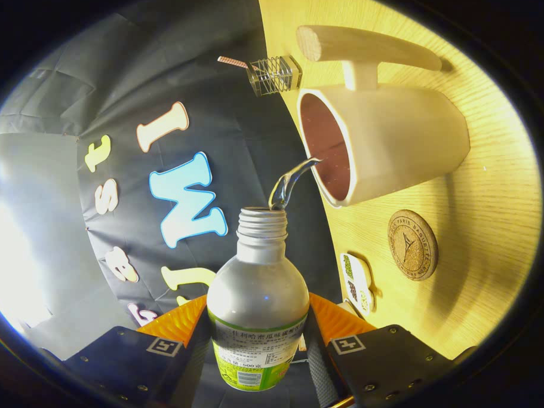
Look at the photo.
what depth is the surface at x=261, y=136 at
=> 65.0 centimetres
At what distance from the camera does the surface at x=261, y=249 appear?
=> 10.0 centimetres
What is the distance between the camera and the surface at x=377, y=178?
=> 7.7 centimetres
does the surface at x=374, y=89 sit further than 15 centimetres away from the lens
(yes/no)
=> no
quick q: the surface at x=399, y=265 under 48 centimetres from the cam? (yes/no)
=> yes
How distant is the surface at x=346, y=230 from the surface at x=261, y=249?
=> 36.1 centimetres
